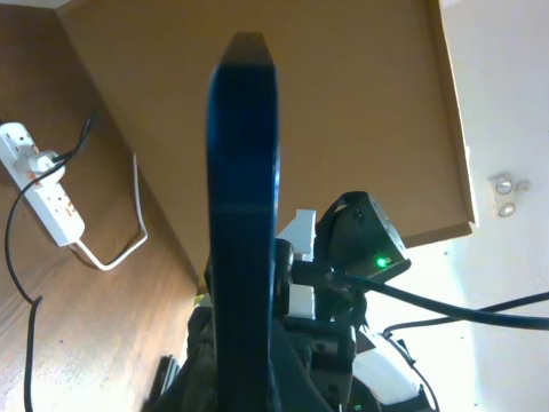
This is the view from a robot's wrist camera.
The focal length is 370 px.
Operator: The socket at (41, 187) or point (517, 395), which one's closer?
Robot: the socket at (41, 187)
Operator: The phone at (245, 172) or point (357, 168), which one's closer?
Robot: the phone at (245, 172)
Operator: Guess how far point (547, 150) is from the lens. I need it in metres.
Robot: Its depth is about 2.655m.
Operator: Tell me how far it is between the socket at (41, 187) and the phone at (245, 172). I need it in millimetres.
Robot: That's roughly 622mm.
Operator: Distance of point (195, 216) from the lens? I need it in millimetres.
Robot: It's about 1026mm away.
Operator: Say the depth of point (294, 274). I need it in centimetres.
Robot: The depth is 19.0cm.
